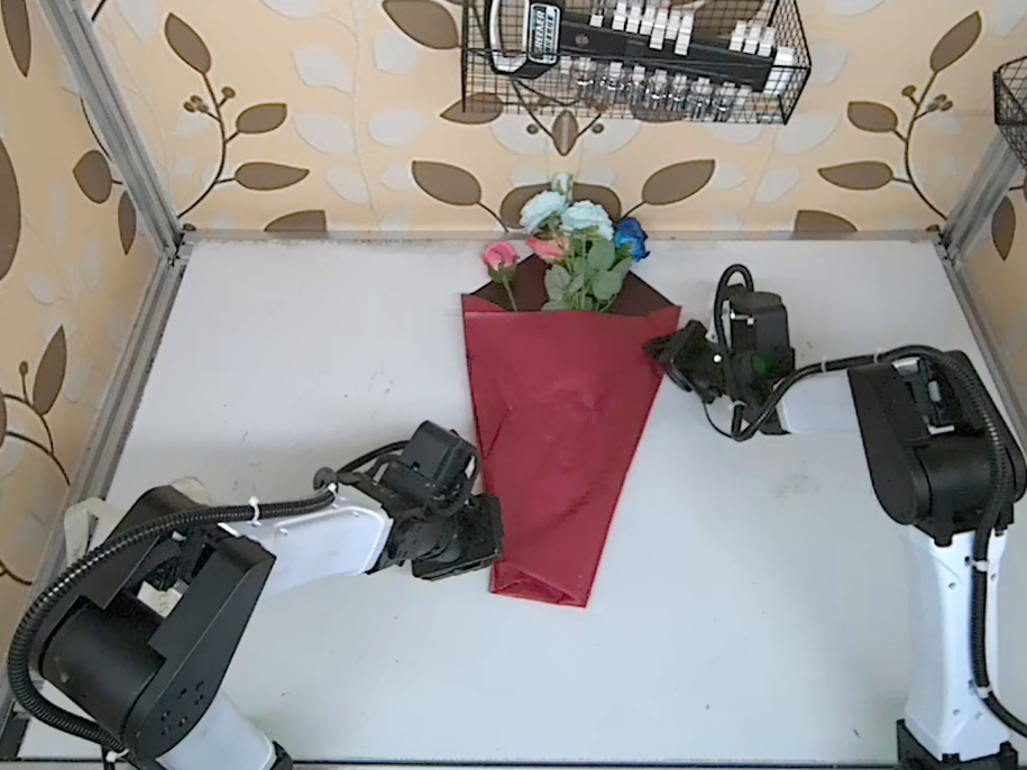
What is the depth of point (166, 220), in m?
1.235
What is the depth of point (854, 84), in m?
1.065
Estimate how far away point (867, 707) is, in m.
0.835
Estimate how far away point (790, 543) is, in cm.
94.4
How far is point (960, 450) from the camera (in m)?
0.610
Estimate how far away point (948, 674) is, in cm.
63.3
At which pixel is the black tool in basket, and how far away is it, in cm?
(530, 29), 87.7 cm
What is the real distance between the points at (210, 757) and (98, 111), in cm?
83.2
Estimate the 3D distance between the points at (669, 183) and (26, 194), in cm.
82.0
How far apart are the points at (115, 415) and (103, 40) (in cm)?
47.9
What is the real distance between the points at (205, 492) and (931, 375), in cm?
77.8
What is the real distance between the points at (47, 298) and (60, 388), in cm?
11.3
